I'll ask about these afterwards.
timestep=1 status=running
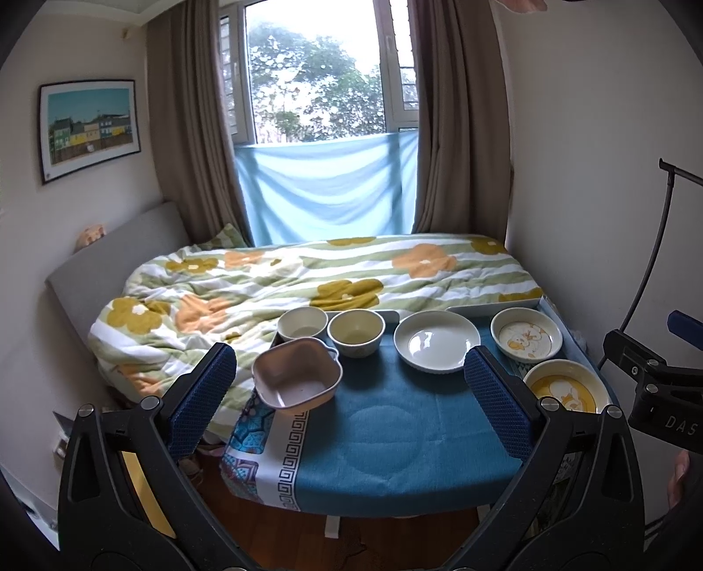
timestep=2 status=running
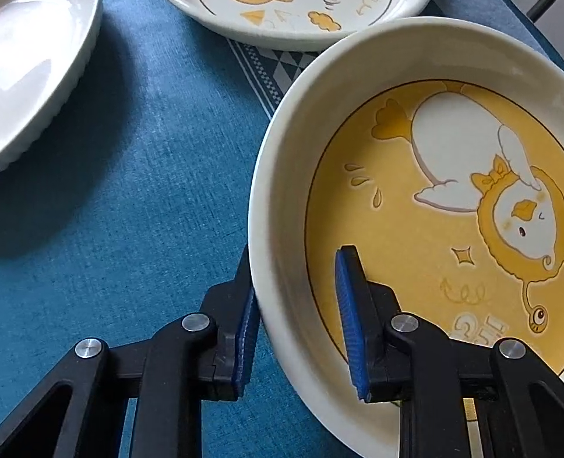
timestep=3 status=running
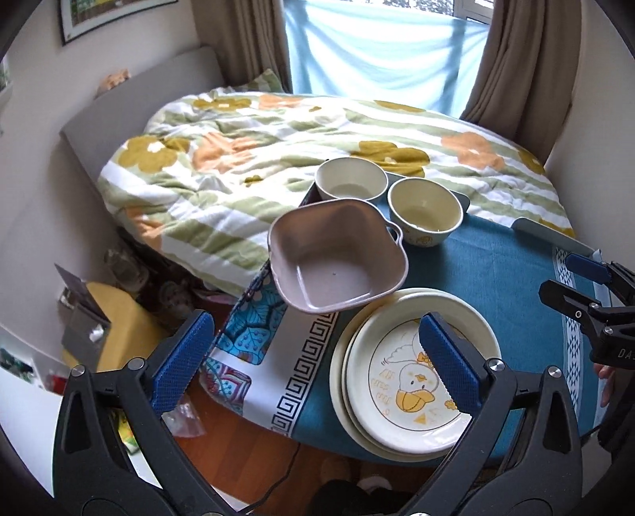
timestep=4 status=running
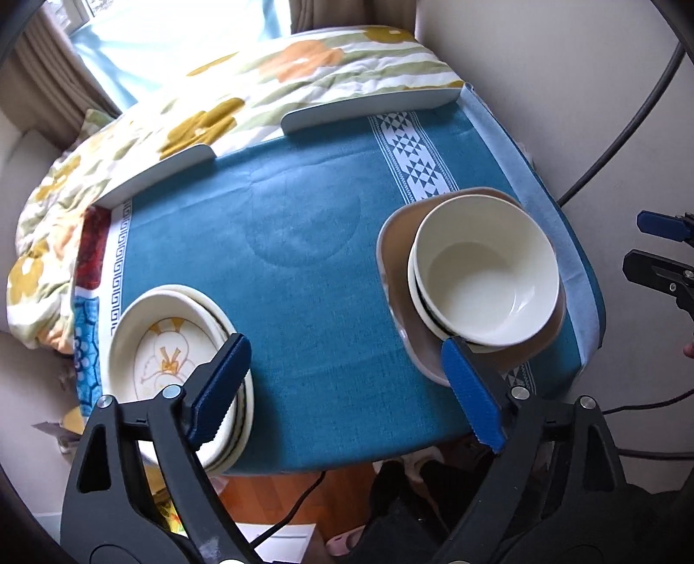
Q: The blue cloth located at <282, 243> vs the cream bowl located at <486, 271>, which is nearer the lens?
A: cream bowl
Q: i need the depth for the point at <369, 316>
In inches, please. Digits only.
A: 9.5
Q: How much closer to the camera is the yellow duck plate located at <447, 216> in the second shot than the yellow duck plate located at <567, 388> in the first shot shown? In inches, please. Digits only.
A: 8.1
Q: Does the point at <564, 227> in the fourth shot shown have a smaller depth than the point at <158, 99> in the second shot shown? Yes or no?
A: No
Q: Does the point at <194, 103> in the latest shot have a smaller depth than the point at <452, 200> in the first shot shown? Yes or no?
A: Yes
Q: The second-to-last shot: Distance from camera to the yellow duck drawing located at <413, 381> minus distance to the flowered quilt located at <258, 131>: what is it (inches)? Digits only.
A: -27.0
